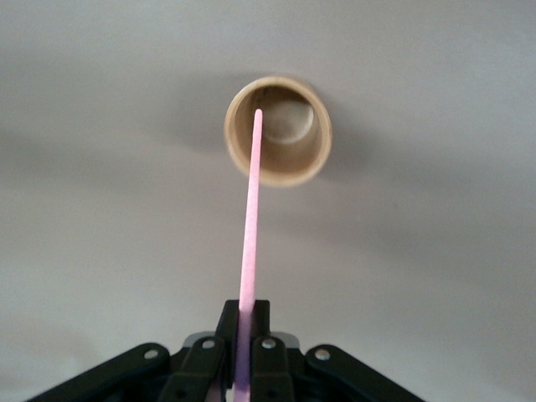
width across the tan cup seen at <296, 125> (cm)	8
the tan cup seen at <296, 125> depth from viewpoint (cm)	35
